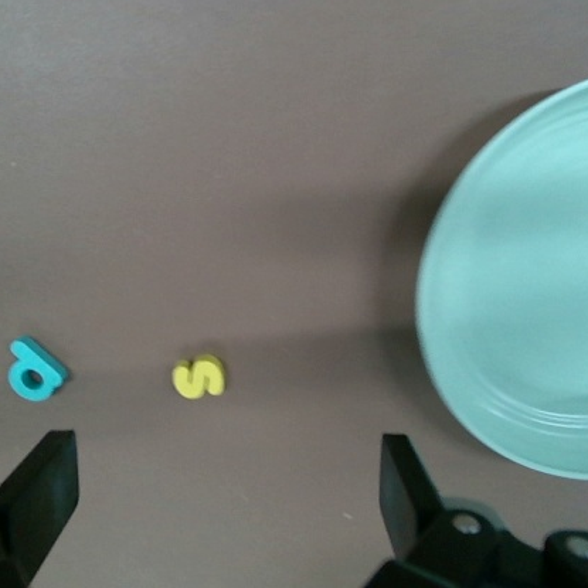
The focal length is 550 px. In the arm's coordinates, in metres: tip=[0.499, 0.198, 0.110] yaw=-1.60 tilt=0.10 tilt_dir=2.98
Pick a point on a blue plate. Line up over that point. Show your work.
Blue plate: pixel (570, 275)
Spot straight below the gripper: (249, 318)
Gap right in the image: about 0.157 m
Gap up in the image: about 0.023 m
Image right, in the arm's axes = (cos(yaw), sin(yaw)) = (cos(-1.60), sin(-1.60)) = (-0.029, -1.000)
Image up, in the arm's axes = (-sin(yaw), cos(yaw)) = (1.000, -0.029)
Move = gap right * image right + gap up * image up = 0.157 * (-0.029, -1.000) + 0.023 * (1.000, -0.029) = (0.018, -0.158) m
New position = tip + move = (0.499, 0.198) + (0.018, -0.158) = (0.517, 0.040) m
Length of the move = sqrt(0.018^2 + (-0.158)^2) = 0.159 m
Already lined up (within 0.02 m)? 0.159 >= 0.02, so no
